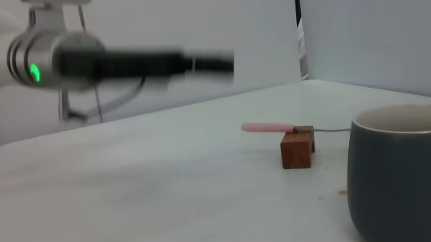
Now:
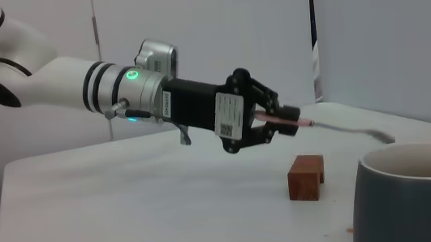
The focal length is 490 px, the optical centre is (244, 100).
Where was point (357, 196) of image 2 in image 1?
[351, 155]
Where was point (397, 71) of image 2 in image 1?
[381, 45]
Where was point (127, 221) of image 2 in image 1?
[125, 195]
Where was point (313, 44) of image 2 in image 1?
[298, 22]
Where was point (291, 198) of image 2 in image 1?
[285, 167]
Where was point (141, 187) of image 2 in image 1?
[136, 164]
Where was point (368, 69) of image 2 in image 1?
[353, 45]
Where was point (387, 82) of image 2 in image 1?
[372, 56]
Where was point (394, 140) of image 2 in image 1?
[380, 111]
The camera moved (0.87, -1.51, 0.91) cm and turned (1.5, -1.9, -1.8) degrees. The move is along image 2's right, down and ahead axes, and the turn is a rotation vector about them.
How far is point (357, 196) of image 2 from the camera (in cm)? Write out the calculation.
Match in image 1: (351, 155)
Lens distortion: small
Without the rotation = (351, 155) rotated by (-1.5, 1.9, 1.8) degrees = (367, 172)
Shift in y = 172 - 196 = -24 px
Pixels from centre = 172 - 100 = 72 px
Depth = (focal length * move down - pixels from centre * move ahead) / shift = (490 * (-1.51) - 72 * 0.91) / (-24) = (-739.9 - 65.52) / (-24) = -805.42 / (-24) = 33.6 cm
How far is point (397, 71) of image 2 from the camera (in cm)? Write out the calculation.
Match in image 1: (381, 45)
Lens distortion: small
Without the rotation = (381, 45) rotated by (-1.5, 1.9, 1.8) degrees = (400, 62)
Shift in y = 62 - 71 = -9 px, too small to triangulate
Depth ≈ 79.1 cm
